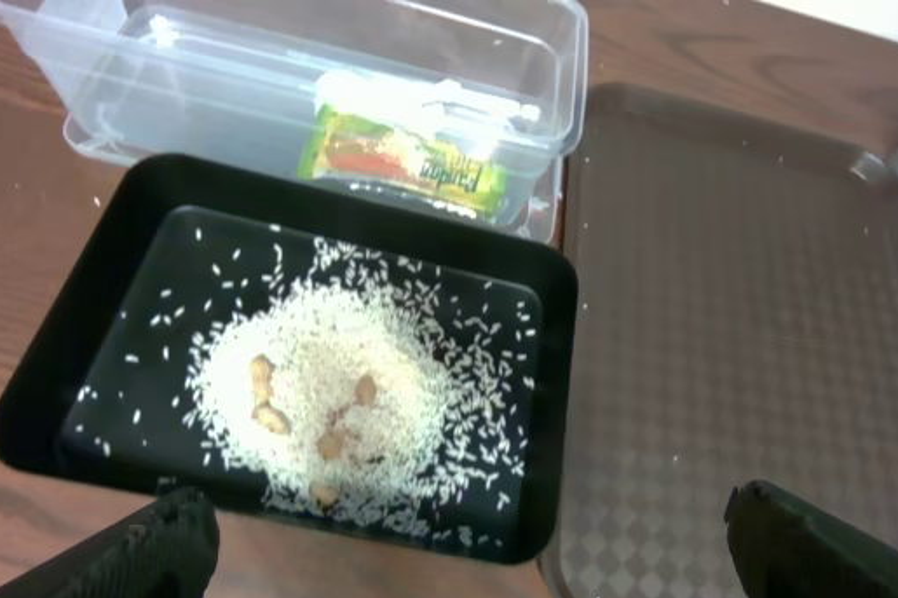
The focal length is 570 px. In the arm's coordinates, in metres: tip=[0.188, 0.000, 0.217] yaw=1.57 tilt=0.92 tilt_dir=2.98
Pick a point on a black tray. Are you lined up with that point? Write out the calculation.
Black tray: pixel (182, 194)
Where the gripper would land, going straight down: (376, 564)
Error right in the picture: about -0.137 m
Error up in the picture: about 0.210 m
Picture right, in the arm's axes = (cos(yaw), sin(yaw)) = (cos(1.57), sin(1.57)) = (0.001, 1.000)
Picture up, in the arm's axes = (-sin(yaw), cos(yaw)) = (-1.000, 0.001)
Move = error right * picture right + error up * picture up = -0.137 * (0.001, 1.000) + 0.210 * (-1.000, 0.001) = (-0.210, -0.137) m
New position = tip + move = (0.188, 0.000) + (-0.210, -0.137) = (-0.022, -0.137) m
Distance to move = sqrt((-0.210)^2 + (-0.137)^2) = 0.251 m
Lined up (within 0.02 m)? 0.251 >= 0.02, so no
